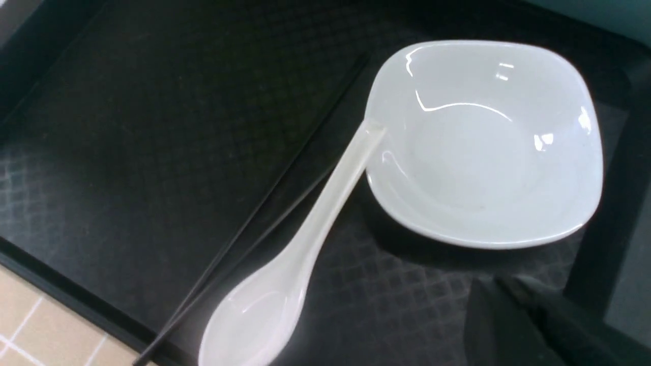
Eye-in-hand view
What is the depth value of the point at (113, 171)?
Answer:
Approx. 29.6cm.
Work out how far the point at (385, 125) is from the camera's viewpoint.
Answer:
Approx. 26.4cm.
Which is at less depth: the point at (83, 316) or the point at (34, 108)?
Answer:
The point at (83, 316).
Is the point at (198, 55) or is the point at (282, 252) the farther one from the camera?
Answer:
The point at (198, 55).
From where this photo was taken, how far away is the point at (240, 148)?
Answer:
Approx. 29.8cm.
